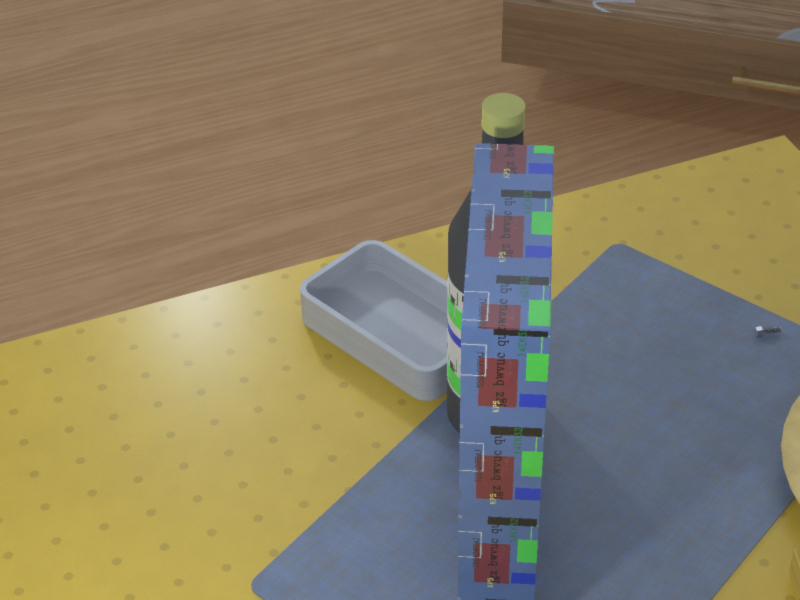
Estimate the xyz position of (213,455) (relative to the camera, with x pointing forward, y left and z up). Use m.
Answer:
(1.383, 0.148, -0.123)

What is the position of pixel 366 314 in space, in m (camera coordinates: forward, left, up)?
(1.498, 0.029, -0.012)

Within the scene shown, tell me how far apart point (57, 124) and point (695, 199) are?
1.438 meters

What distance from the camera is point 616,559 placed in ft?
4.253

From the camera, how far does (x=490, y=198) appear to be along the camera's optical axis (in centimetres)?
114.0

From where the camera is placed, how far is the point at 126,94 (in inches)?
111.93

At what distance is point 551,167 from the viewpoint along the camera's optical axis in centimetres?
116.4

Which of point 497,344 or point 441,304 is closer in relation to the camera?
point 497,344

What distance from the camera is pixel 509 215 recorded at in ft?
3.698

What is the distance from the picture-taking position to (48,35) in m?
2.977

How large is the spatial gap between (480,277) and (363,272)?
1.519 ft

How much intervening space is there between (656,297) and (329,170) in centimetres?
123.2

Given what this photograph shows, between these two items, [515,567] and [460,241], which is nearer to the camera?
[515,567]

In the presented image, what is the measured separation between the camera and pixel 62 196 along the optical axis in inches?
104.12

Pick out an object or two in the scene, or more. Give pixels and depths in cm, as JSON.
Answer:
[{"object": "box", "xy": [504, 370], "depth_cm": 107.0}]

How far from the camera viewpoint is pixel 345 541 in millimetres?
1313

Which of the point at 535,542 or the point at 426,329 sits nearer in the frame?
the point at 535,542

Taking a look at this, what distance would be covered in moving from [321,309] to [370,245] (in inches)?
3.59
